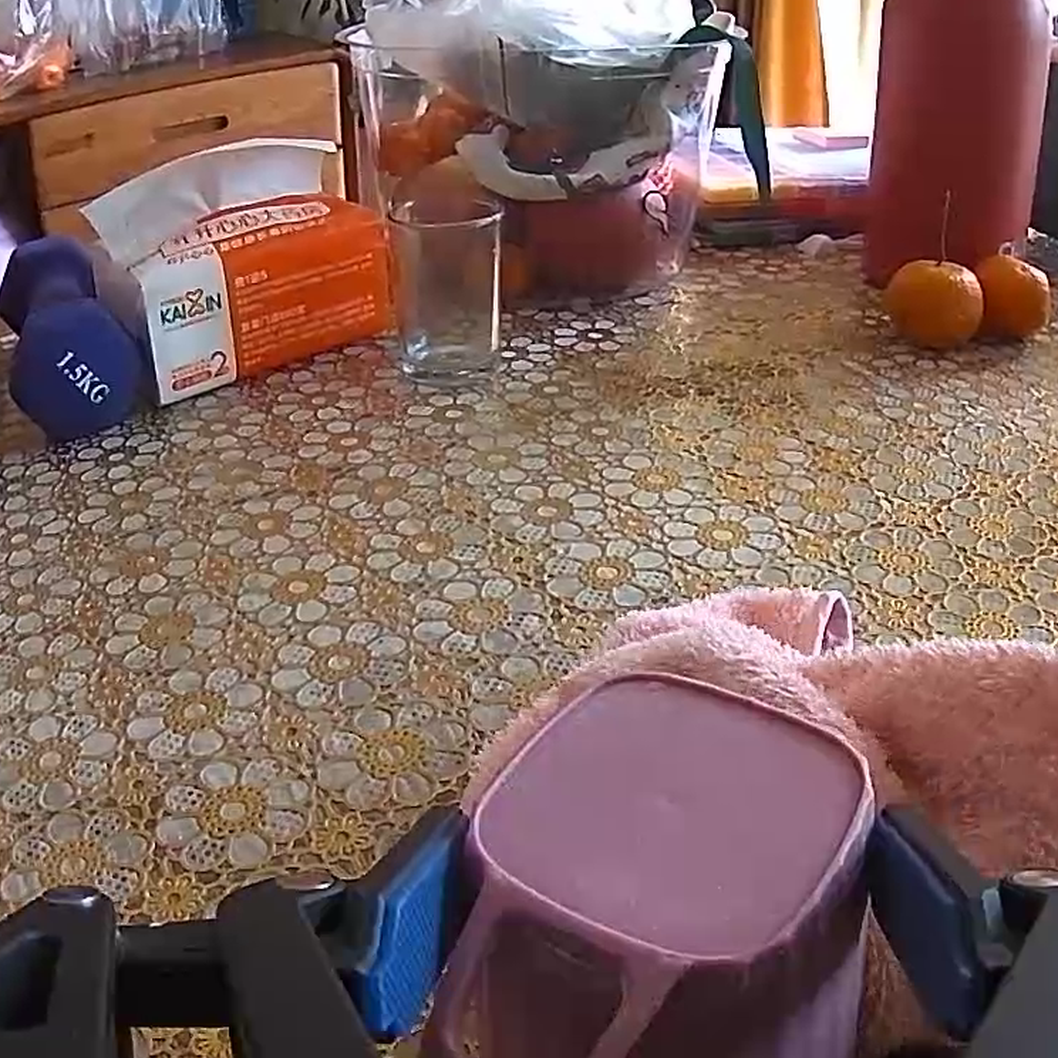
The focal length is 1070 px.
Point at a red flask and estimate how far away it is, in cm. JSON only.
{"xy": [964, 20], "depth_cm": 51.1}
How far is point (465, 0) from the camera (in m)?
0.446
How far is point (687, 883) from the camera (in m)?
0.130
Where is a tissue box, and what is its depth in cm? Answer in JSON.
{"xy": [269, 283], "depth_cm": 46.4}
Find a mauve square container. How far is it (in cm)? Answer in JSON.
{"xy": [664, 939], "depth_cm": 12.3}
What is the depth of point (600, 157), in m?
0.543
